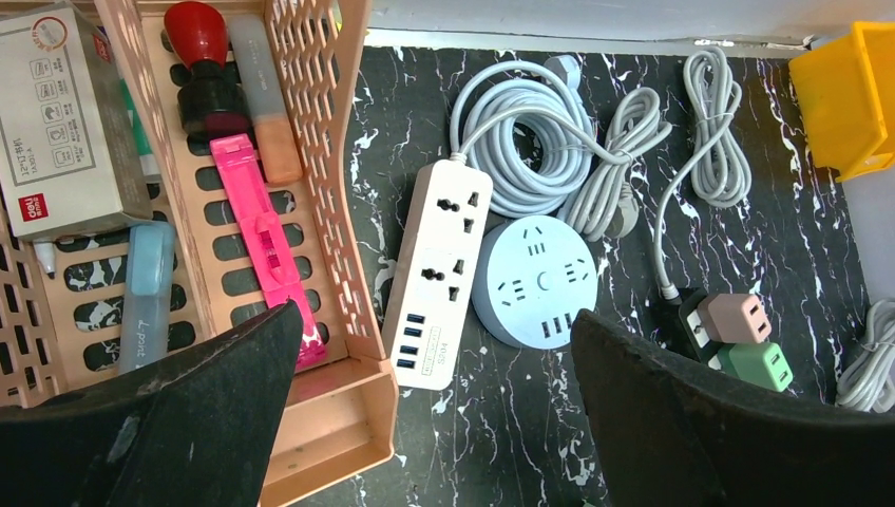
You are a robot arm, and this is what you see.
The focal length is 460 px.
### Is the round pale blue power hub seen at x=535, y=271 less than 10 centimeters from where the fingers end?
no

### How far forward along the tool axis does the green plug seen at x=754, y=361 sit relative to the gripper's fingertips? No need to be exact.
10 centimeters

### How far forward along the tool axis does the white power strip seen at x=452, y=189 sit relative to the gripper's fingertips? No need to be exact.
16 centimeters

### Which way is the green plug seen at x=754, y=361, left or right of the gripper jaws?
right

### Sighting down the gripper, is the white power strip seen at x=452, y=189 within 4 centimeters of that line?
no

